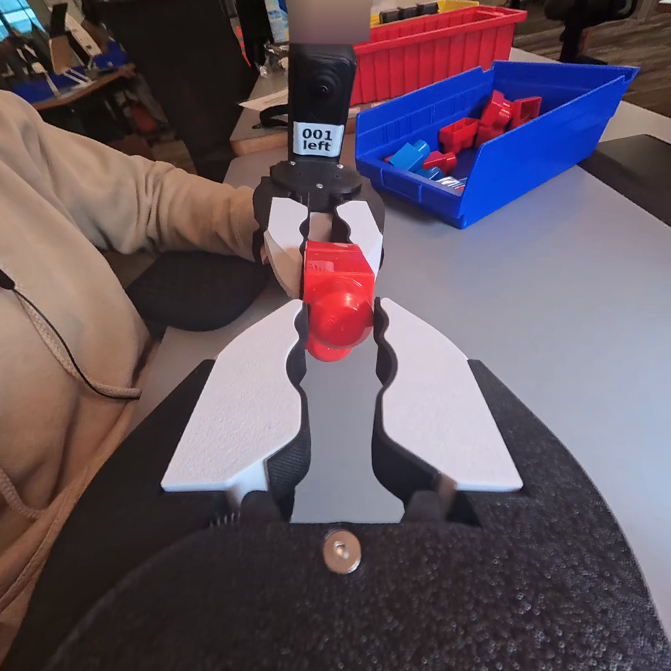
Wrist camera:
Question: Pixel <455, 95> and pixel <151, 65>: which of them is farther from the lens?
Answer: Pixel <151, 65> sits farther back.

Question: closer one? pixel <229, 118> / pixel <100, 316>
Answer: That would be pixel <100, 316>.

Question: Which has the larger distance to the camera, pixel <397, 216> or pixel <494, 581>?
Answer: That would be pixel <397, 216>.

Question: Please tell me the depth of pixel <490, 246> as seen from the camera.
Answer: Estimated at 364 millimetres.

